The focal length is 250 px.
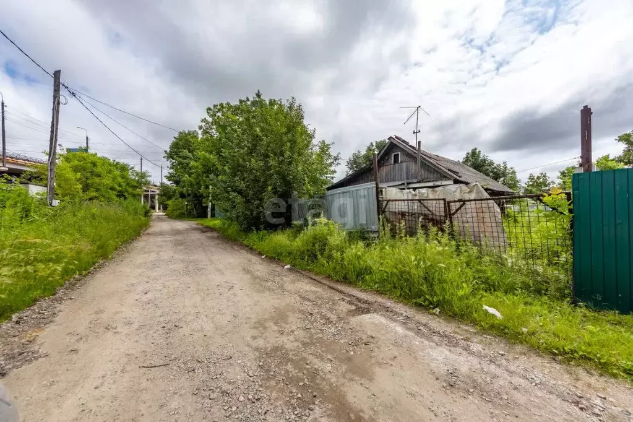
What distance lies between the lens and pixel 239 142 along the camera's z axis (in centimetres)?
1003

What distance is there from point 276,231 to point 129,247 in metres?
5.00

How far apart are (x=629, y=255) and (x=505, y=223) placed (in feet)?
7.65

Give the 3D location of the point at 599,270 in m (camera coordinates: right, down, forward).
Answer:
(3.59, 0.75, 3.19)

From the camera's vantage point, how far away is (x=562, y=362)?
7.57 ft

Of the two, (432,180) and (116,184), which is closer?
(432,180)

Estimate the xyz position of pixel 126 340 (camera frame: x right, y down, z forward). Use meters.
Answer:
(-2.05, 1.39, 2.71)

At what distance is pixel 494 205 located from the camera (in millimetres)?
5688

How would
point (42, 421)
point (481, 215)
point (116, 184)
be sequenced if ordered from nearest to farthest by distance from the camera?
1. point (42, 421)
2. point (481, 215)
3. point (116, 184)

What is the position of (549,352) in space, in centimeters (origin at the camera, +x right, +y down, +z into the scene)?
(228, 138, 245)

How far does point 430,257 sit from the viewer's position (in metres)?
4.17

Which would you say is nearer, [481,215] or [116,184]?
[481,215]

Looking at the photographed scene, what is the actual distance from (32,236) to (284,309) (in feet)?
18.5

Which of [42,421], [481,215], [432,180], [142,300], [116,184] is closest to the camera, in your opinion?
[42,421]

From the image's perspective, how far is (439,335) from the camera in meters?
2.84

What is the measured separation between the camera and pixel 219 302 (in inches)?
149

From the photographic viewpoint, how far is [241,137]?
992cm

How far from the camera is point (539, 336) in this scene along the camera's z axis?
2.61 meters

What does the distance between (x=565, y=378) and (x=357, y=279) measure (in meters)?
2.92

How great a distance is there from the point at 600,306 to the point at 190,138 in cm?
3051

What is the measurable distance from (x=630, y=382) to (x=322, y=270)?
4137 millimetres

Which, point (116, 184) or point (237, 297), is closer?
point (237, 297)

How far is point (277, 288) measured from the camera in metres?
4.53
